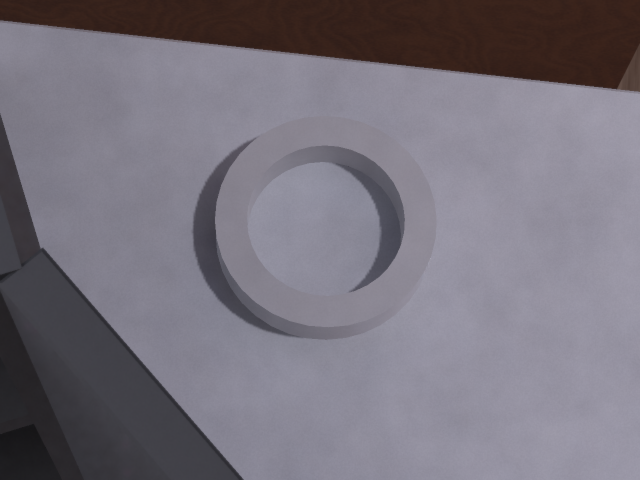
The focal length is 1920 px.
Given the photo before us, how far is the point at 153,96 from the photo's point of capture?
964 mm

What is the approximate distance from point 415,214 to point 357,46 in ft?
1.905

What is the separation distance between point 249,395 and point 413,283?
0.095 metres

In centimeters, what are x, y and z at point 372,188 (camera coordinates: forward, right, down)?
(95.4, 2.6, -2.6)

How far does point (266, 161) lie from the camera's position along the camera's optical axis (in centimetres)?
93.1

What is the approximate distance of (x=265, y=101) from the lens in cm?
96.6

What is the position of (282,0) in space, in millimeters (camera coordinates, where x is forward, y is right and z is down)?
(1422, -28, -177)

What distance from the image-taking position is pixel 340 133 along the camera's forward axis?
93.6 cm

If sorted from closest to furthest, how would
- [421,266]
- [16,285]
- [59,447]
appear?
[16,285] → [59,447] → [421,266]

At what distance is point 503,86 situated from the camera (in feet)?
3.192

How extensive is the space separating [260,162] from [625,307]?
192 millimetres

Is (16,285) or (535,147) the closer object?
(16,285)

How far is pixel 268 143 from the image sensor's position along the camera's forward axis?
3.062 ft

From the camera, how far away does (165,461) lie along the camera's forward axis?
448 millimetres

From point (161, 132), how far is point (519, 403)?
222mm

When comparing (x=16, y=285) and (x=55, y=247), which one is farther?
(x=55, y=247)

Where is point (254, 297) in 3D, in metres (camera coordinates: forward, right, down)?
(0.910, -0.031, 0.027)

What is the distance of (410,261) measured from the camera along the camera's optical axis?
36.16 inches

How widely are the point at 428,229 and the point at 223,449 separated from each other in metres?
0.144

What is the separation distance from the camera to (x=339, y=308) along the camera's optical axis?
91.0 cm

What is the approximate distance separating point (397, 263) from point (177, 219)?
11.3 centimetres

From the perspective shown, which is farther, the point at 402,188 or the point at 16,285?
the point at 402,188

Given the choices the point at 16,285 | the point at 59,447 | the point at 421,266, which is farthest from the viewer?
the point at 421,266
